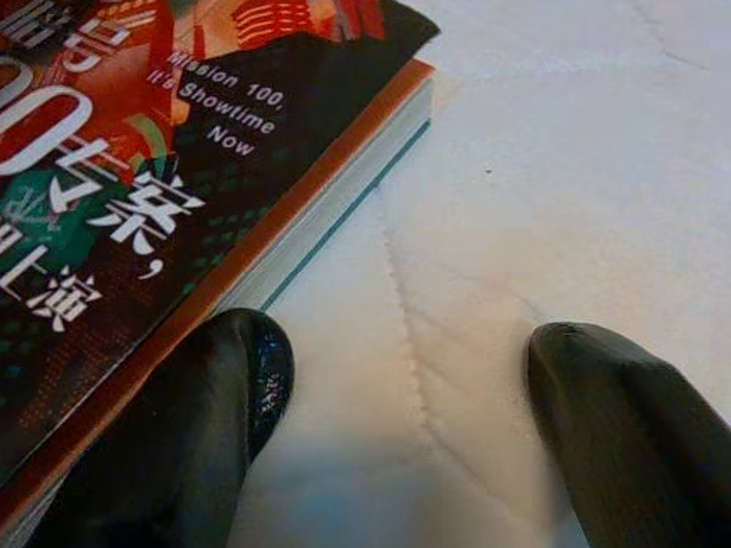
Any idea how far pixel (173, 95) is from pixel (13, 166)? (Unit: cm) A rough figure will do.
My estimate is 3 cm.
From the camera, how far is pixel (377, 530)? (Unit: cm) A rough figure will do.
It's 9 cm away.
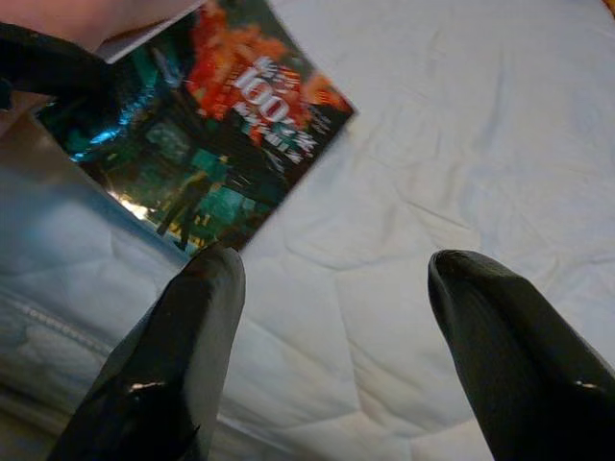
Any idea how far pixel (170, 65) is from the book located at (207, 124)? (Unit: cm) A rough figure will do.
My estimate is 5 cm.
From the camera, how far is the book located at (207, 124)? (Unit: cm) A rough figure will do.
It's 28 cm away.
